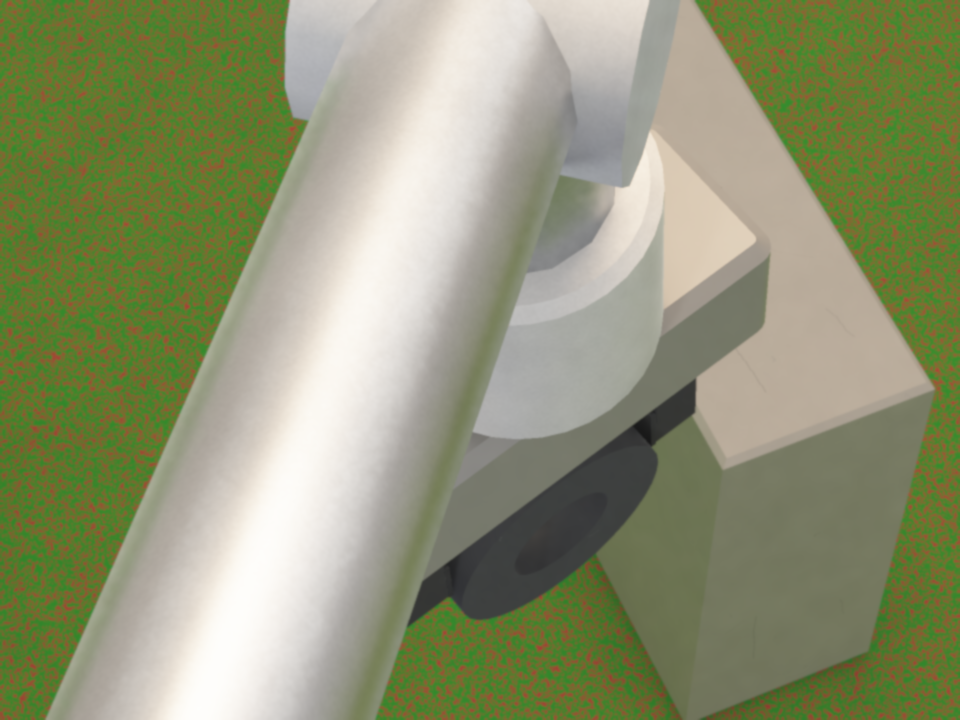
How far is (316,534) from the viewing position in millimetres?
424

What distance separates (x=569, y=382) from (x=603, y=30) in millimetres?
131

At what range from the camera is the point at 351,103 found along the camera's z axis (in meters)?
0.49

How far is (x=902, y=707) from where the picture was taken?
185.3 cm

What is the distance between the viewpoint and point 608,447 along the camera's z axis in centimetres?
74.7

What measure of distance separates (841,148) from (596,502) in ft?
4.46

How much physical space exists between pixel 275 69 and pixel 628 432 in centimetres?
141.4

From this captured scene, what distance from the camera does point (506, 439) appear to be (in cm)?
65.4

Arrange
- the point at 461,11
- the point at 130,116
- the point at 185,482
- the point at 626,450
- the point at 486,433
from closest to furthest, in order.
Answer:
the point at 185,482 < the point at 461,11 < the point at 486,433 < the point at 626,450 < the point at 130,116

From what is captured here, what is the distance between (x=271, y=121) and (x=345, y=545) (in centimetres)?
170.4

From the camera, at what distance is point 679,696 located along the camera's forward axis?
1.83 metres

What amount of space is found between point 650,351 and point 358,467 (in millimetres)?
224

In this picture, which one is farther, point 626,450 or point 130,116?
point 130,116

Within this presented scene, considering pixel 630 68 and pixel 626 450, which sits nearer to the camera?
pixel 630 68

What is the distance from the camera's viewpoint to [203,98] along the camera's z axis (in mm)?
2124

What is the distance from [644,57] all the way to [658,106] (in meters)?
1.19

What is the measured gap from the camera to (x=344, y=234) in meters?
0.47

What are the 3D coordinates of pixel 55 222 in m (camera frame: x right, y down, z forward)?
(-0.306, -0.099, 2.061)

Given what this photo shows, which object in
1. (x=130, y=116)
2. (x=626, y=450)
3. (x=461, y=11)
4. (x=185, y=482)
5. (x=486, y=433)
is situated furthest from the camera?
(x=130, y=116)

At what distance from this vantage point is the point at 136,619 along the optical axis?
41.3 centimetres

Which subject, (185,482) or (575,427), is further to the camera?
(575,427)

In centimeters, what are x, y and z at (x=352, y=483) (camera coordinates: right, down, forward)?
(-1.9, 1.9, 43.3)

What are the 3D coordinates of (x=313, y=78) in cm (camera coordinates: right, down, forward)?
(-3.1, -5.2, 53.0)
